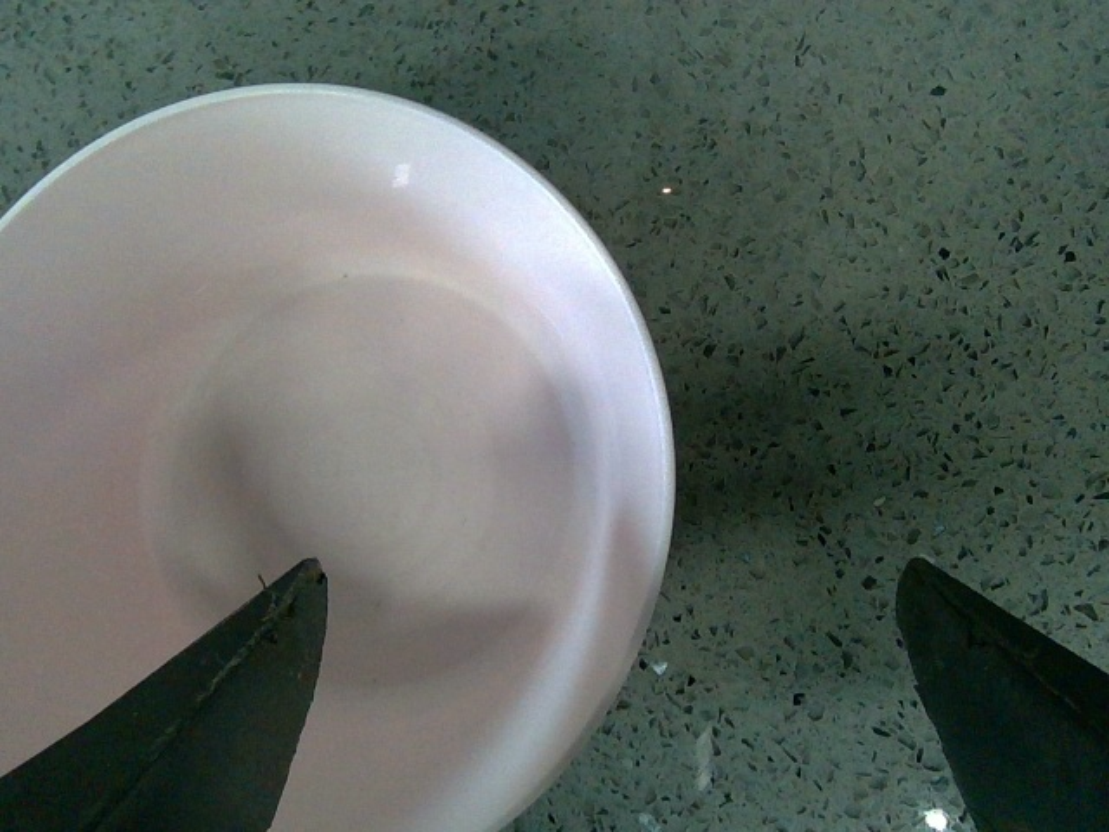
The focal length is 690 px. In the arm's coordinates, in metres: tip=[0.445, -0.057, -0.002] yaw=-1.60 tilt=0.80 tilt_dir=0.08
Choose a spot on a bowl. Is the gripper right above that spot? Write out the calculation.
Bowl: at (309, 325)
Where the gripper would land: (609, 579)
Error right in the image ≈ -0.063 m
Error up in the image ≈ 0.051 m
Image right, in the arm's axes = (cos(yaw), sin(yaw)) = (cos(-1.60), sin(-1.60)) = (-0.029, -1.000)
Image up, in the arm's axes = (-sin(yaw), cos(yaw)) = (1.000, -0.029)
Move = error right × image right + error up × image up = -0.063 × (-0.029, -1.000) + 0.051 × (1.000, -0.029) = (0.053, 0.062) m
New position = tip + move = (0.445, -0.057) + (0.053, 0.062) = (0.498, 0.005) m
Distance to move = √(0.053² + 0.062²) = 0.082 m
Lined up (within 0.02 m)? 0.082 ≥ 0.02, so no
